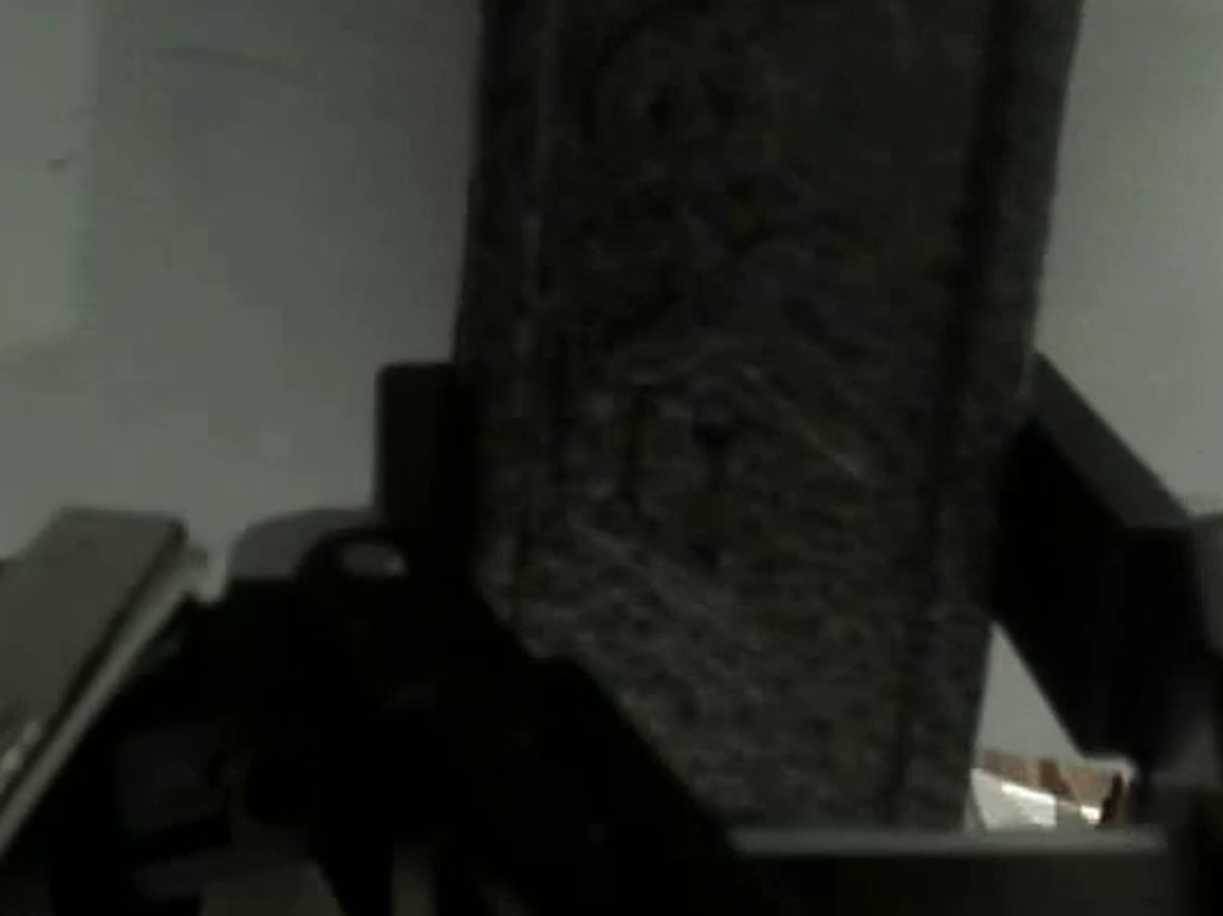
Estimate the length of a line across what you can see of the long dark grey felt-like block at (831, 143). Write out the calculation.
Real span ≈ 4.9 cm
Edges: (480, 114), (1052, 162)
Span in the image = √((1052 − 480)² + (162 − 114)²) = 574 px
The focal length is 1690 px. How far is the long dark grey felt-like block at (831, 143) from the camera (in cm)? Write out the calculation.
Depth = focal length × real span ÷ span in the image = 1690 × 4.9 ÷ 574 = 14.4 cm
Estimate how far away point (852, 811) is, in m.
0.158
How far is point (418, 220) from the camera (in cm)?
20.1
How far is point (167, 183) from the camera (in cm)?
20.6
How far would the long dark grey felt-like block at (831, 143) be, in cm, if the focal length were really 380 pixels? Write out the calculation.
Depth = focal length × real span ÷ span in the image = 380 × 4.9 ÷ 574 = 3.2 cm
